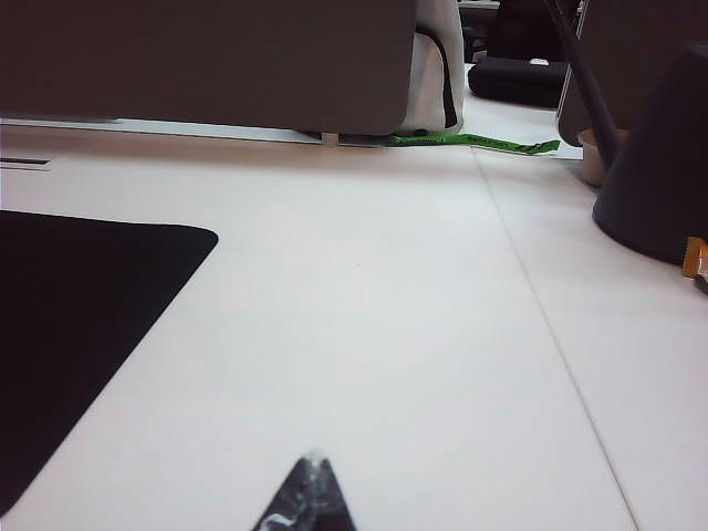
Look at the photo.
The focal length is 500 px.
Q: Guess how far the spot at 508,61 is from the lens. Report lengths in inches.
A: Roughly 42.3 in from the viewpoint.
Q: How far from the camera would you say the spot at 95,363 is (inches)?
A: 12.2 in.
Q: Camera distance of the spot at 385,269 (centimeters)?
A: Looks like 42.9 cm.
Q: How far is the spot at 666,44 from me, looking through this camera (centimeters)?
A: Looks like 60.6 cm.
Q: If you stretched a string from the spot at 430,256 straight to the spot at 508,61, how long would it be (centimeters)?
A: Close to 79.1 cm.
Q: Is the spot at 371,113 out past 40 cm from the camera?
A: Yes.
